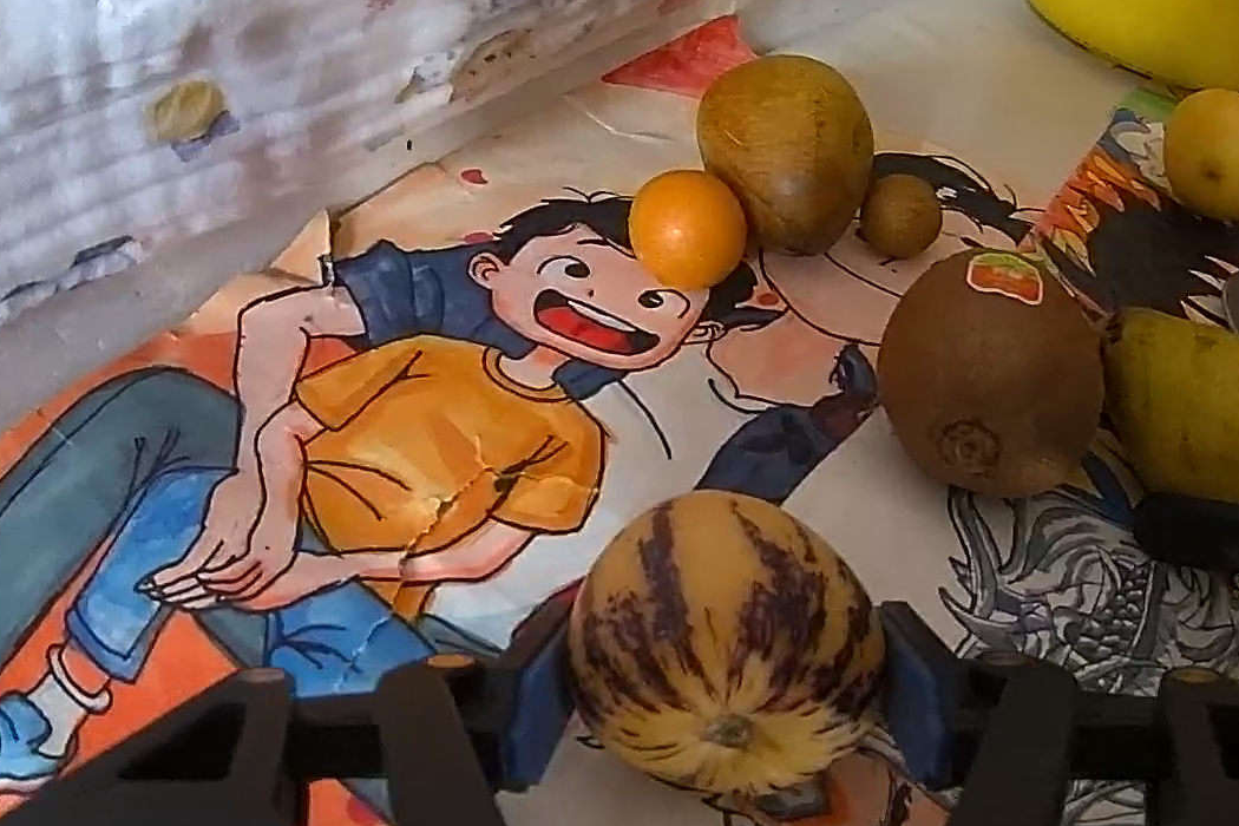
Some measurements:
> Suppose the yellow fruit @ (1220,137) and the round striped melon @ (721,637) trade spots. Would the yellow fruit @ (1220,137) then be the one farther right in the image?
no
> Would pushing the yellow fruit @ (1220,137) to the right, as seen from the camera, move it toward the small orange @ (682,222)?
no
> With fake shallow focus locked on the nearest part of the scene, which of the round striped melon or the small orange @ (682,222) would look crisper?
the round striped melon
